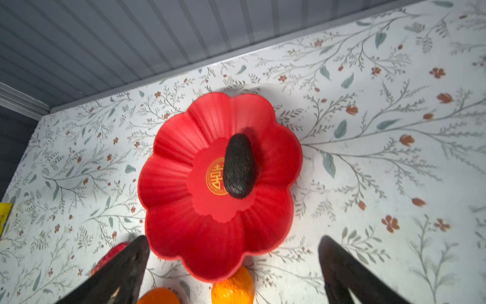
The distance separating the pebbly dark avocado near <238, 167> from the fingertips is 0.14 meters.
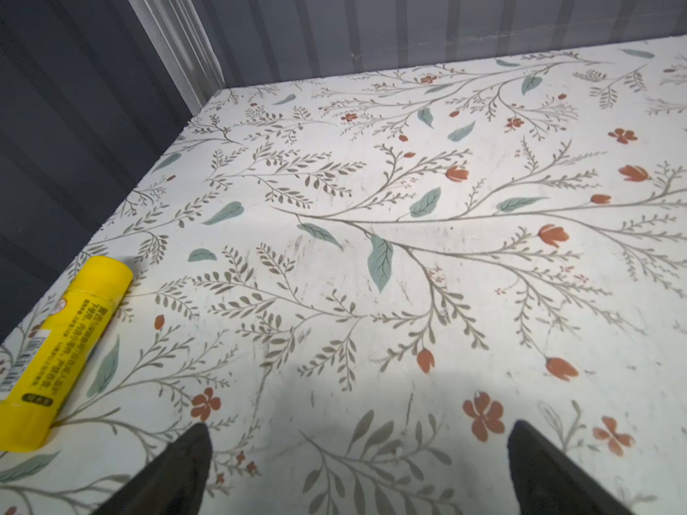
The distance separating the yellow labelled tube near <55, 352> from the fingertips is 0.17 meters.
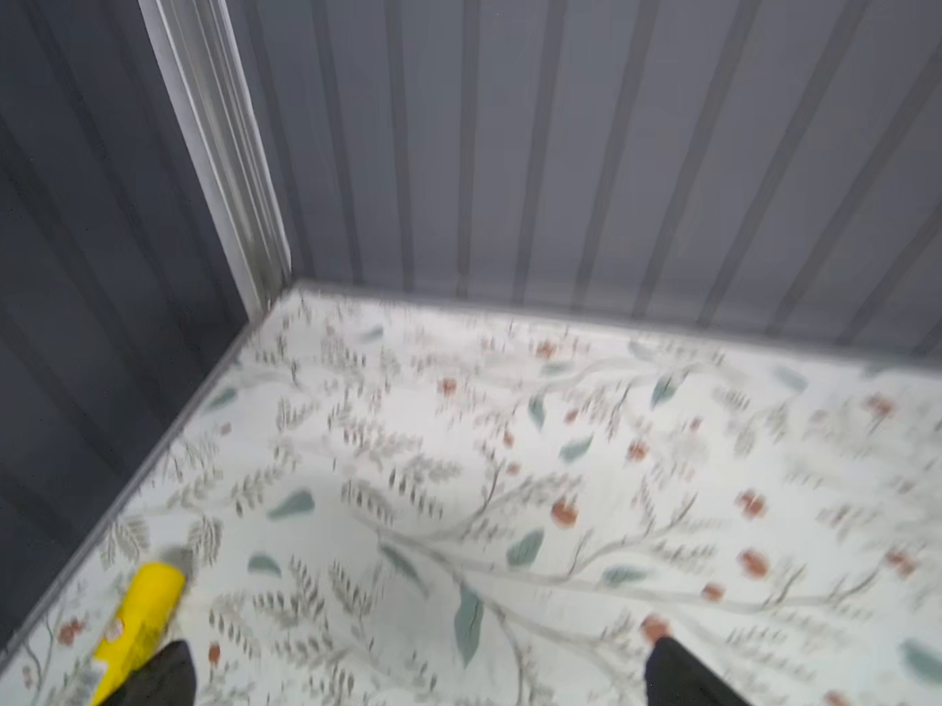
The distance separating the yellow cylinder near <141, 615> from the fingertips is 0.21 meters.
